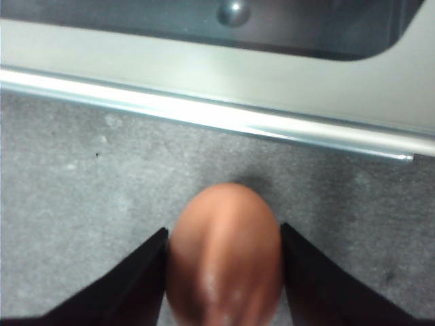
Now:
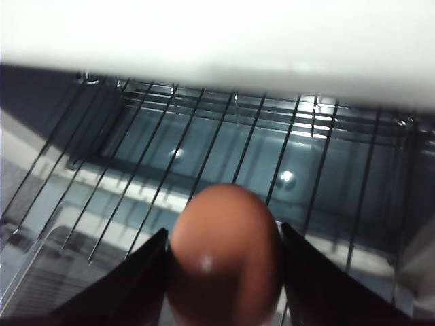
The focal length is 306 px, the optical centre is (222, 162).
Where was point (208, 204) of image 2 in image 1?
moved
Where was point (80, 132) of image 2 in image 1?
out of view
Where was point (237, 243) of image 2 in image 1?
moved
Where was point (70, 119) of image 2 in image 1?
out of view
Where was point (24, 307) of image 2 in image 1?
out of view
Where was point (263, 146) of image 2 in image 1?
out of view
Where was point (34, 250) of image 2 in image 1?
out of view
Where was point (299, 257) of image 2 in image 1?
on the gripper
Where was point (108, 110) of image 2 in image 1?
out of view
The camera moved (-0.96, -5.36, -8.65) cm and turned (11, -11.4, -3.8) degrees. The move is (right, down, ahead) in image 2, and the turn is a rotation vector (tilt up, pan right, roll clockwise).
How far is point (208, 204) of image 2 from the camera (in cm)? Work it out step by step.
In image 1: it moved, so can't triangulate
Estimated depth ≈ 10.5 cm
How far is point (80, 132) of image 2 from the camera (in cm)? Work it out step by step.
In image 1: out of view, so can't triangulate
Estimated depth ≈ 27.5 cm
